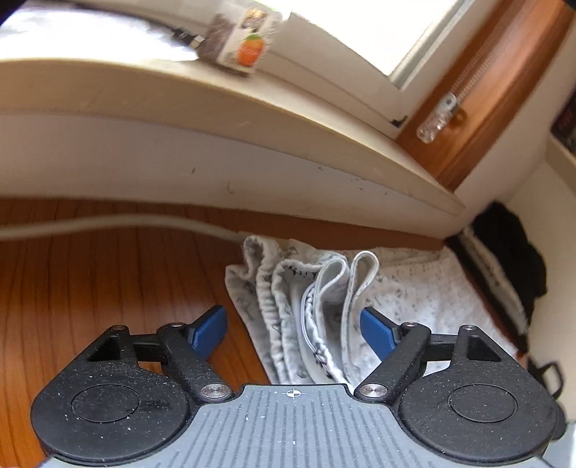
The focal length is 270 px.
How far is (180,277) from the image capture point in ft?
0.55

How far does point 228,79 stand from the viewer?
13.5 cm

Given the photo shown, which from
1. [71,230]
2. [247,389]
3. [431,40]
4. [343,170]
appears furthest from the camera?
[431,40]

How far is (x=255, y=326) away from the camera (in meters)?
0.17

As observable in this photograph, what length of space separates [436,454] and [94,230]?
203 mm

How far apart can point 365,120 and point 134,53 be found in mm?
323

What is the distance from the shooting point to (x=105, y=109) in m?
0.10

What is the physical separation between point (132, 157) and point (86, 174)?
3.8cm

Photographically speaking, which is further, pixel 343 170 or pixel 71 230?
pixel 343 170

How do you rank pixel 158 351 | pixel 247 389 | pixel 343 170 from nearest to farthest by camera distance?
pixel 247 389 < pixel 158 351 < pixel 343 170

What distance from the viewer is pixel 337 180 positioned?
0.28 m

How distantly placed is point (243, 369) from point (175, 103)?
14.9cm

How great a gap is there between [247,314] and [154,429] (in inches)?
4.95

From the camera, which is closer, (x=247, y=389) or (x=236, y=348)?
(x=247, y=389)

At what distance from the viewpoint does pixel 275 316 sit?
162 mm

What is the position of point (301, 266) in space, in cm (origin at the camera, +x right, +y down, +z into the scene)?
(0.5, 1.3, 16.9)

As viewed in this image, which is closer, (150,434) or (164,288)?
(150,434)

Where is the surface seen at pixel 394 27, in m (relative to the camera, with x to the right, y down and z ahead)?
(0.140, -0.303, 0.269)

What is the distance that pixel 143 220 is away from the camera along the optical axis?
17.7 centimetres

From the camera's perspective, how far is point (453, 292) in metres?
0.40

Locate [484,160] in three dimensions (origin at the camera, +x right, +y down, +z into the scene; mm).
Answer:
(352, -158, 397)

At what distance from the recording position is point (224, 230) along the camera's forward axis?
194mm

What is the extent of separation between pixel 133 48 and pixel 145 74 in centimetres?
3.3
